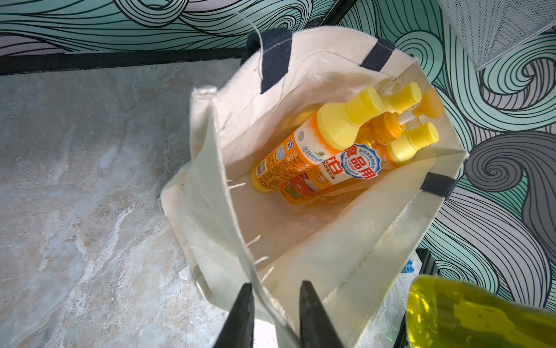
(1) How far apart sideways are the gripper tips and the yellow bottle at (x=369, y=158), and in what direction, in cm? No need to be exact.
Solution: 12 centimetres to the right
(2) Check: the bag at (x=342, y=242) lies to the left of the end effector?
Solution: nope
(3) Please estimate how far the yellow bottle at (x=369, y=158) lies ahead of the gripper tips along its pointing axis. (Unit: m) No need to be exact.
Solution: 0.16 metres
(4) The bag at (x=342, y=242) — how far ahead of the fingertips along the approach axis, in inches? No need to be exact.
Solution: 3 inches
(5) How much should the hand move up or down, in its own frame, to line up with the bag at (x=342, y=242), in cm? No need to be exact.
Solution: 4 centimetres down
